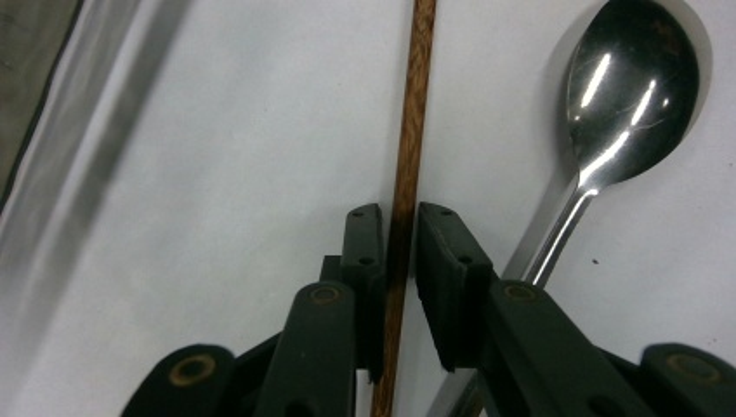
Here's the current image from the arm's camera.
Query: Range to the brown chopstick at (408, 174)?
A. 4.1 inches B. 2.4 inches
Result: A
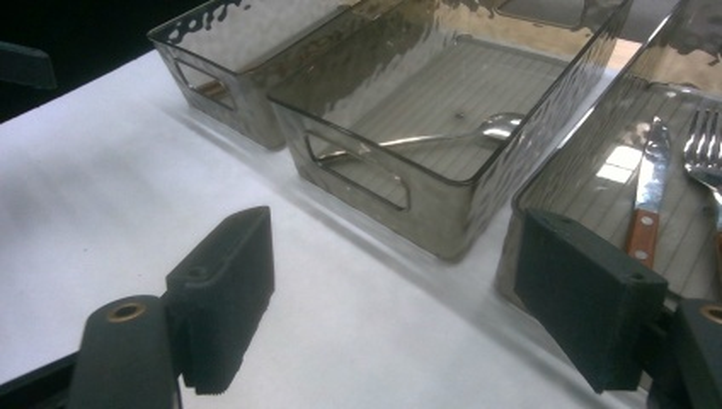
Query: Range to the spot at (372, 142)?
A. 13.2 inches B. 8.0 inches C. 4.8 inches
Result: B
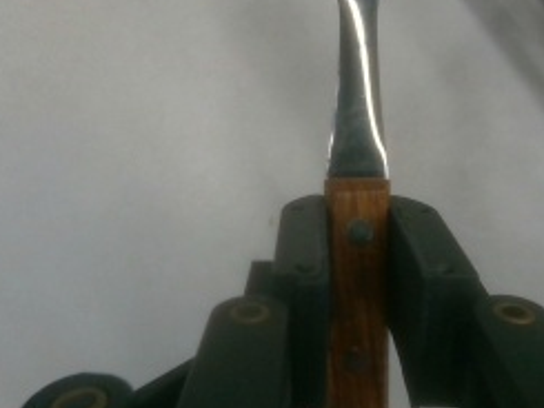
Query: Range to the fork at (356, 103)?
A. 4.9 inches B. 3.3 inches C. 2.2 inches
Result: B
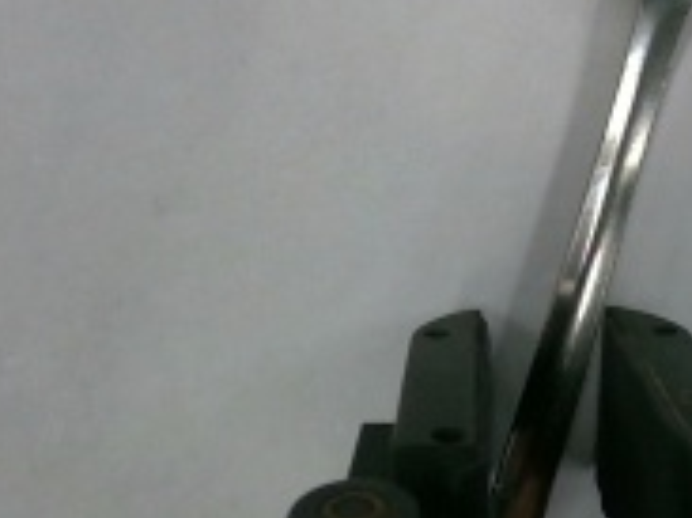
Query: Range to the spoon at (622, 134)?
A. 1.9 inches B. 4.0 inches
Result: B
